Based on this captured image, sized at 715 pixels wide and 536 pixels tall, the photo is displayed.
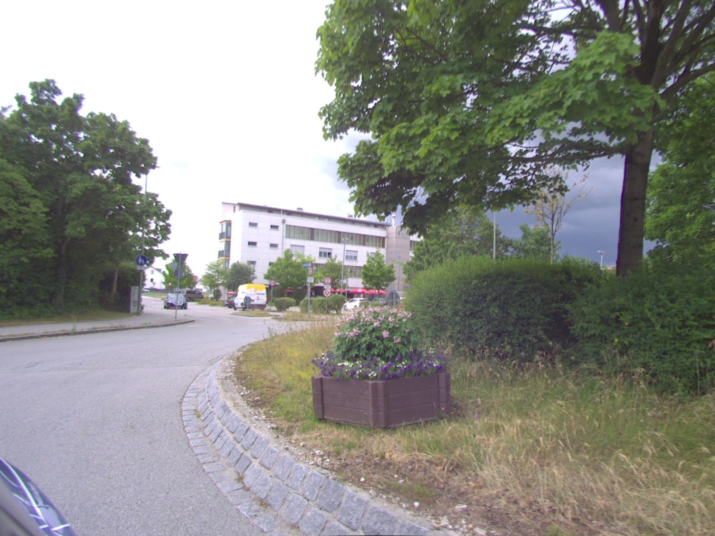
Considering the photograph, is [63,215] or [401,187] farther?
[63,215]

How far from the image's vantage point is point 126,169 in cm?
2010

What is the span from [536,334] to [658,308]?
5.12 ft

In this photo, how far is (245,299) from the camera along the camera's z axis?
4071cm

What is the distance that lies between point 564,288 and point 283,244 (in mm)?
65168

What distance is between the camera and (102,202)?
18817mm

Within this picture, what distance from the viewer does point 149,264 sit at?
29711mm

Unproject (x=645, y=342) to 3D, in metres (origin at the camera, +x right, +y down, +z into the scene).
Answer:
(3.11, 0.78, 4.66)

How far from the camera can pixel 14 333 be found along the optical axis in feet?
46.7

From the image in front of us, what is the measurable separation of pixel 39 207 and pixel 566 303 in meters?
19.0

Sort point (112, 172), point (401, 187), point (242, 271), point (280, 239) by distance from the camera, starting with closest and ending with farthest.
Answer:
point (401, 187) → point (112, 172) → point (242, 271) → point (280, 239)

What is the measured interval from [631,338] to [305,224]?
6959 centimetres

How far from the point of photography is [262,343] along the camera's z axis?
12.0m

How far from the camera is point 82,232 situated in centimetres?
1805

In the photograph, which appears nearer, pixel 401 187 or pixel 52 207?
pixel 401 187

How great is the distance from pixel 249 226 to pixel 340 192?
67973mm

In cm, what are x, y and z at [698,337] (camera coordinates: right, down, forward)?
(341, 67, 430)

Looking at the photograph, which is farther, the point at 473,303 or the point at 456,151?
the point at 473,303

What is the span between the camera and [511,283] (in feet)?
21.0

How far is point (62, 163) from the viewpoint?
66.9 ft

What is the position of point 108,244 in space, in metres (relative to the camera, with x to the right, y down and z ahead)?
(-11.08, -1.00, 20.41)

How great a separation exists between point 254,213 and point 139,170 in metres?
49.8

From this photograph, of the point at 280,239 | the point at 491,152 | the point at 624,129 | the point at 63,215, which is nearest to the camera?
the point at 624,129
